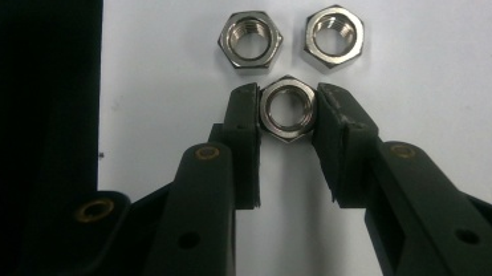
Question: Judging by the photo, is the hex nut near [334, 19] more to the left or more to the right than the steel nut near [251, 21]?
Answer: Right

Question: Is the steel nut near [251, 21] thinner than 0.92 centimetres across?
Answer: No

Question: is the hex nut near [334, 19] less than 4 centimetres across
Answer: Yes

